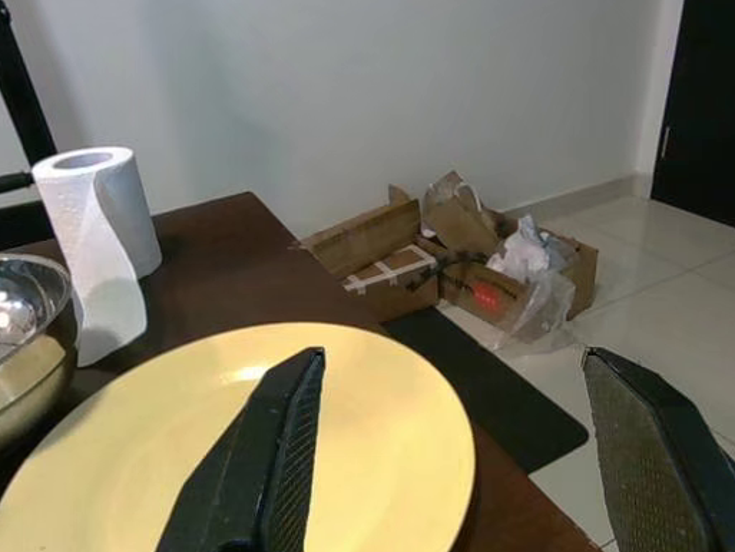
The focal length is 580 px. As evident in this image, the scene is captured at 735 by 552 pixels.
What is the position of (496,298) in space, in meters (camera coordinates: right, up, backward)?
(0.324, -0.058, -1.436)

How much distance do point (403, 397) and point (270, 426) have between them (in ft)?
0.671

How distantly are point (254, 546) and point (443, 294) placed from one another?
1.522 meters

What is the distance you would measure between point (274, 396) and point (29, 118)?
119.2 cm

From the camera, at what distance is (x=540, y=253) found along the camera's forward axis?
136.7cm

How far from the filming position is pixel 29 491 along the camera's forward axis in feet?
0.827

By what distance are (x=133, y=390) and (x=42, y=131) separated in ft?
3.213

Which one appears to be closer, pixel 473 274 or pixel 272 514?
pixel 272 514

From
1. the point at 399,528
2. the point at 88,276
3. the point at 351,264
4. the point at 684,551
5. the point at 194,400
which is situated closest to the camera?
the point at 684,551

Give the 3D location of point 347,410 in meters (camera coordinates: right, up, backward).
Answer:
(-0.010, -0.066, -0.284)

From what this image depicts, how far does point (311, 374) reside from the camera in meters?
0.096

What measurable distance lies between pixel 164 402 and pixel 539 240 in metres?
1.237

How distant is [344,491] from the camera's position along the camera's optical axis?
241mm

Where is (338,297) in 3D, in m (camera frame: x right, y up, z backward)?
(-0.020, -0.015, -0.407)

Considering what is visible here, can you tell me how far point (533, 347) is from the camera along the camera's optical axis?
1.403m

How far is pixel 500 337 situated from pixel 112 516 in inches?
49.34

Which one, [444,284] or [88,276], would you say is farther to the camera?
[444,284]

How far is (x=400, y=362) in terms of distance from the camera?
11.66 inches

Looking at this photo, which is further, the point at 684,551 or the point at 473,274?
the point at 473,274

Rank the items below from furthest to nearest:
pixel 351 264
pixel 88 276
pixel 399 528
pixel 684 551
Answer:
pixel 351 264, pixel 88 276, pixel 399 528, pixel 684 551

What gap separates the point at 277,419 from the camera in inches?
3.18

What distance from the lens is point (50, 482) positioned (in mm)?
257

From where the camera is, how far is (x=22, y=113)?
1062 mm
